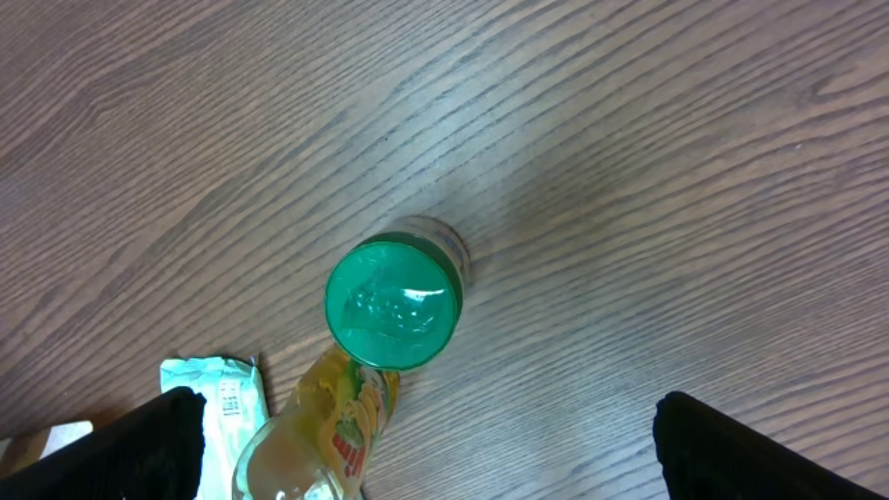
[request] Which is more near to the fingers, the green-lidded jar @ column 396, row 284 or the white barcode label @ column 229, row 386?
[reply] The green-lidded jar.
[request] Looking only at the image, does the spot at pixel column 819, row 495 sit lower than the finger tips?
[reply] Yes.
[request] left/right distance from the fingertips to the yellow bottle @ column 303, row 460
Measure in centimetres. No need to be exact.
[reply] Left: 6 centimeters.
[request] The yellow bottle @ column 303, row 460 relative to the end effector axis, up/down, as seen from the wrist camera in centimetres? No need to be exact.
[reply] Down: 11 centimeters.
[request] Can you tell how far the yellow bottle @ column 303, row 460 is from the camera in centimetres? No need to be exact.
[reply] Approx. 21 centimeters.
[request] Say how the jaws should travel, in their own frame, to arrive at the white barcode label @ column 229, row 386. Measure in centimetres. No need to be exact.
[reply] Left: 15 centimeters, down: 14 centimeters, forward: 17 centimeters.
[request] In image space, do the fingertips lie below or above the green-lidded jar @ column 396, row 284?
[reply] Below.
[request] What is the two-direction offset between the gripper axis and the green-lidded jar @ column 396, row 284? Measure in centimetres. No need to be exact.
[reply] Left: 2 centimeters, down: 3 centimeters.
